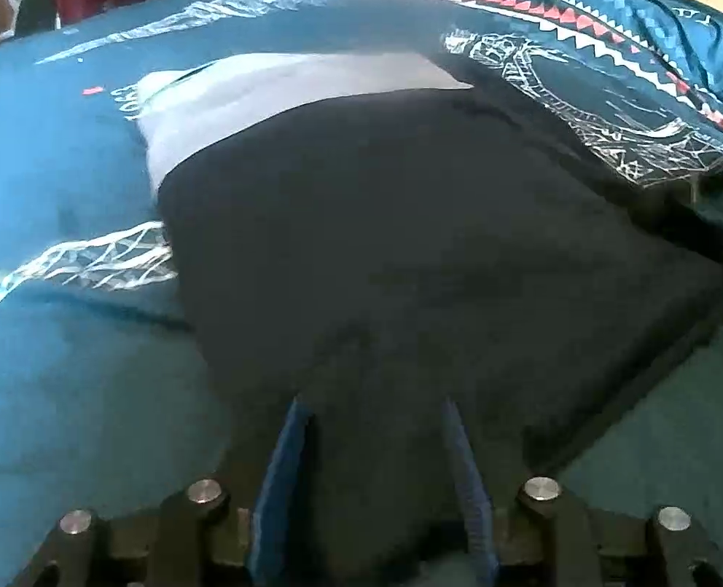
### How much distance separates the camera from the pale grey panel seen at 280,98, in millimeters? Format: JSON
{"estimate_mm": 259}

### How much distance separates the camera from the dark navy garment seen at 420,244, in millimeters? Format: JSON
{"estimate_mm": 183}

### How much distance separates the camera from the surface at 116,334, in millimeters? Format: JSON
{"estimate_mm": 154}

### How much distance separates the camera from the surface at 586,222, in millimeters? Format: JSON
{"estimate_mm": 201}

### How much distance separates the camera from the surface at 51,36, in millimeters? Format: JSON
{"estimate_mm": 626}

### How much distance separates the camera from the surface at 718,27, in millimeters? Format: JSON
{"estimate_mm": 411}

